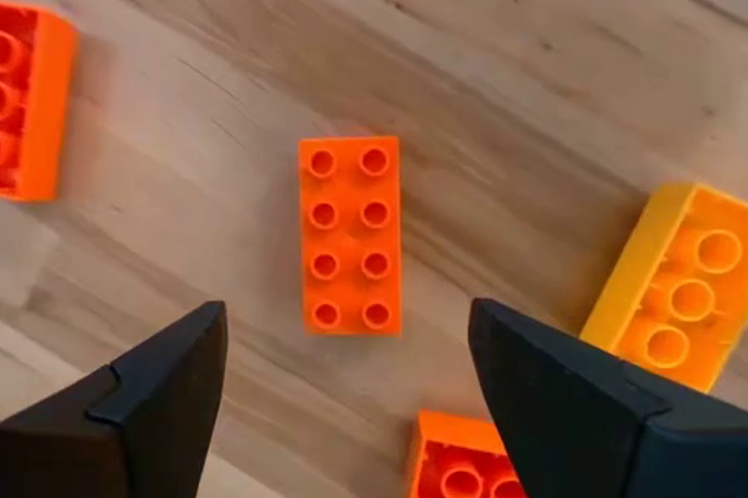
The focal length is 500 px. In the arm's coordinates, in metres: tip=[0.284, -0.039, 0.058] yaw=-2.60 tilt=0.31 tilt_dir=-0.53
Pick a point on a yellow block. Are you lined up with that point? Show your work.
Yellow block: at (672, 289)
Where the gripper would land: (361, 280)
Error right in the picture ≈ 0.094 m
Error up in the picture ≈ -0.001 m
Picture right, in the arm's axes = (cos(yaw), sin(yaw)) = (cos(-2.60), sin(-2.60)) = (-0.857, -0.516)
Picture up, in the arm's axes = (-sin(yaw), cos(yaw)) = (0.516, -0.857)
Move = error right · picture right + error up · picture up = 0.094 · (-0.857, -0.516) + (-0.001) · (0.516, -0.857) = (-0.081, -0.048) m
Goal = tip + move = (0.284, -0.039) + (-0.081, -0.048) = (0.203, -0.087) m
Length of the move = √((-0.081)² + (-0.048)²) = 0.094 m
Lined up (within 0.02 m)? 0.094 ≥ 0.02, so no
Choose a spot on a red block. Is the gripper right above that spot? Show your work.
Red block: at (349, 234)
Where the gripper would land: (361, 280)
Error right in the picture ≈ -0.004 m
Error up in the picture ≈ 0.014 m
Picture right, in the arm's axes = (cos(yaw), sin(yaw)) = (cos(-2.60), sin(-2.60)) = (-0.857, -0.516)
Picture up, in the arm's axes = (-sin(yaw), cos(yaw)) = (0.516, -0.857)
Move = error right · picture right + error up · picture up = -0.004 · (-0.857, -0.516) + 0.014 · (0.516, -0.857) = (0.011, -0.010) m
Goal = tip + move = (0.284, -0.039) + (0.011, -0.010) = (0.295, -0.049) m
Length of the move = √(0.011² + (-0.010)²) = 0.015 m
Lined up (within 0.02 m)? 0.015 < 0.02, so yes
